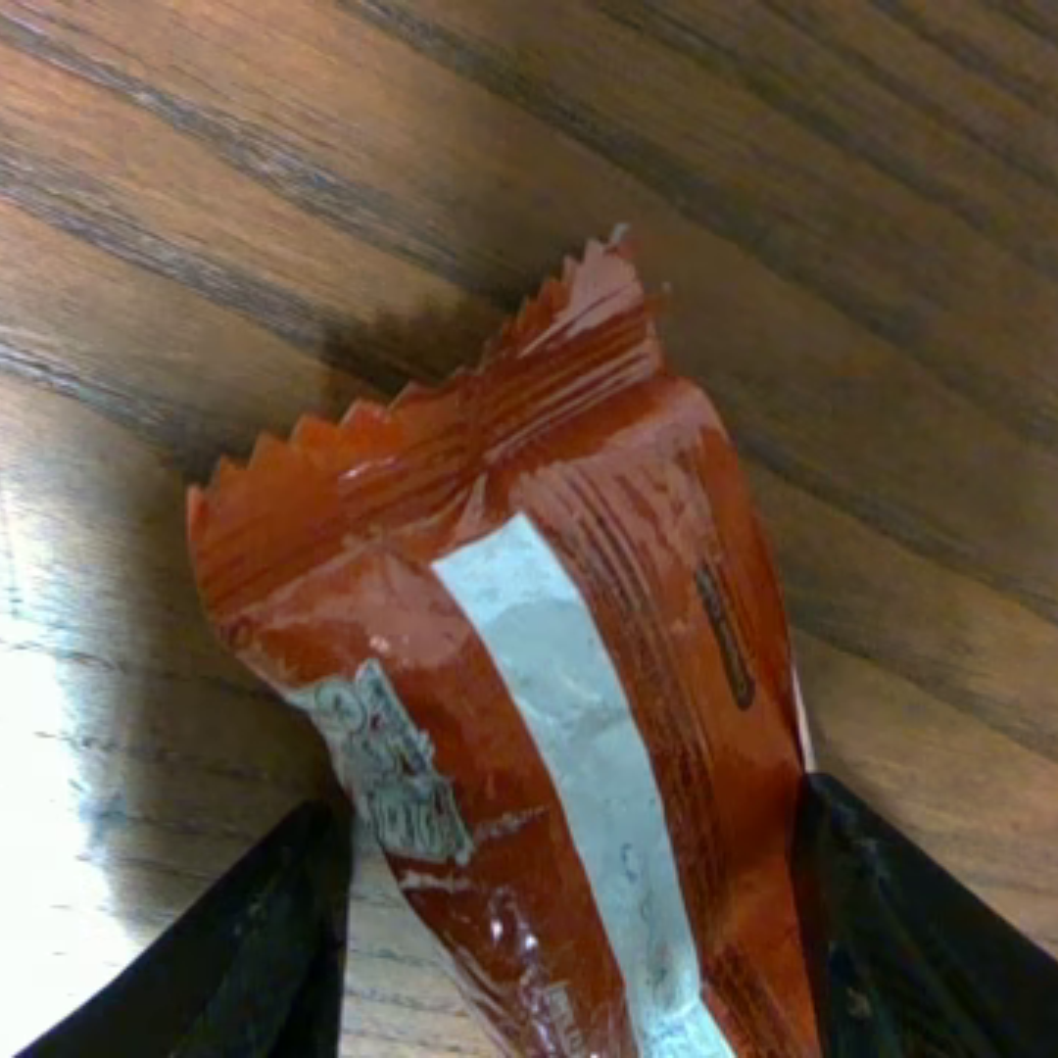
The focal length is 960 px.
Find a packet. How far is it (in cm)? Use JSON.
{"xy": [486, 583], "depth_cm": 7.8}
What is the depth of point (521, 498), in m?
0.079
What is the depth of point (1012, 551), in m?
0.118
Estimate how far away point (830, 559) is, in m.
0.111
